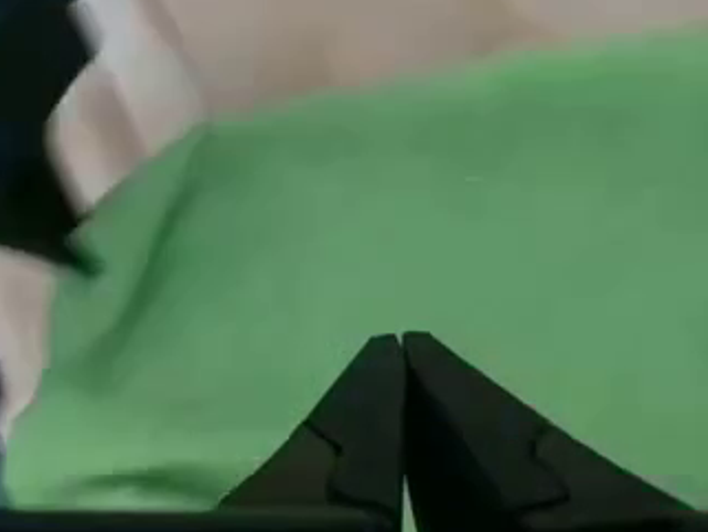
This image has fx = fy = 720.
Who's closer to the camera, point (x=667, y=60) or point (x=232, y=168)?
point (x=667, y=60)

Point (x=118, y=294) and point (x=625, y=409): which one is nearer to the camera?
point (x=625, y=409)

Tell me the distance from the viewpoint to point (x=184, y=318). (Unit: cm) Just the number.
29.2

Which of these two is further from the camera: point (x=693, y=268), point (x=492, y=270)?
point (x=492, y=270)

Estimate how far point (x=118, y=294) lies from point (x=667, y=60) in the physical scene. (Unit: cm) Just the number.
22.3

